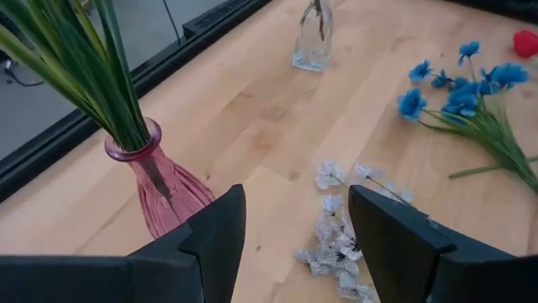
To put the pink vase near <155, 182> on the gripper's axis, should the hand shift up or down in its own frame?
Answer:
The gripper should go down.
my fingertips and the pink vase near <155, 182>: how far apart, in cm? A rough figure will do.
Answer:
Estimated at 13 centimeters.
